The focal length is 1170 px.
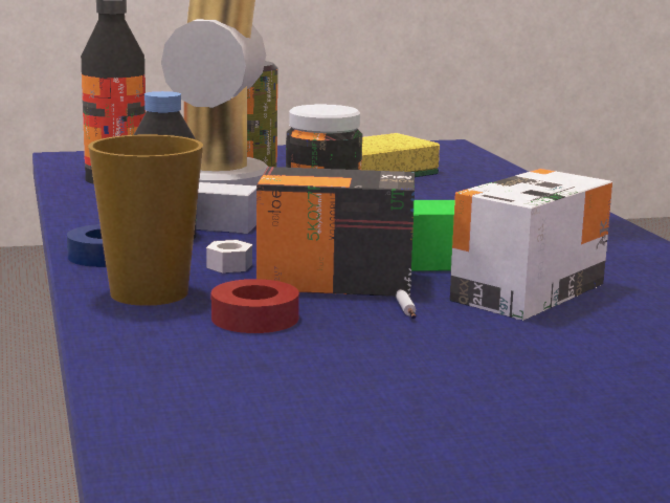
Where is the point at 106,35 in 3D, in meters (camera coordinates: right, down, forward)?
(-0.227, -0.214, 1.161)

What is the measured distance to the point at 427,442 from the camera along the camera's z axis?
0.628m

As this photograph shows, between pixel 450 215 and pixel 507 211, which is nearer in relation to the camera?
pixel 507 211

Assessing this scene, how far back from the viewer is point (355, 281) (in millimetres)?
866

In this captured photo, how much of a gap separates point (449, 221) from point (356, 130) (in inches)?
4.73

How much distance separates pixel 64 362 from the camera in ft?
2.401

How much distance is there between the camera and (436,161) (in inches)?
50.19

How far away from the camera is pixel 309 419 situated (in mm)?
653

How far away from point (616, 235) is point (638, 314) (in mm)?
222

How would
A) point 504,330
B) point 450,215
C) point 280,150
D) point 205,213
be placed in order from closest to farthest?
1. point 504,330
2. point 450,215
3. point 205,213
4. point 280,150

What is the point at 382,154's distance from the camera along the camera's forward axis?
4.021ft

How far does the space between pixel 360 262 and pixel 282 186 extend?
0.081m

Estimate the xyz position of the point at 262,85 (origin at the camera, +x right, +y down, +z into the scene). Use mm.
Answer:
(-73, -167, 1179)

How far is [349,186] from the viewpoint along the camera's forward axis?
2.791ft

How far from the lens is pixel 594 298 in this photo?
87.4 cm

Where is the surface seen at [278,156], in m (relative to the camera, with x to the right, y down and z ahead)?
(-0.065, -0.109, 1.354)

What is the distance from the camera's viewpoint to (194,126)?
3.613ft

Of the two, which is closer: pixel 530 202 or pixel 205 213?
pixel 530 202

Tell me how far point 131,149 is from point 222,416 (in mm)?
282

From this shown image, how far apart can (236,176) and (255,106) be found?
117 millimetres

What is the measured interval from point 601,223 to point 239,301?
28.7cm

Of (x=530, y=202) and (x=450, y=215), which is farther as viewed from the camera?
(x=450, y=215)

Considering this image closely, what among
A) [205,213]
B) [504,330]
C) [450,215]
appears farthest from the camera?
[205,213]
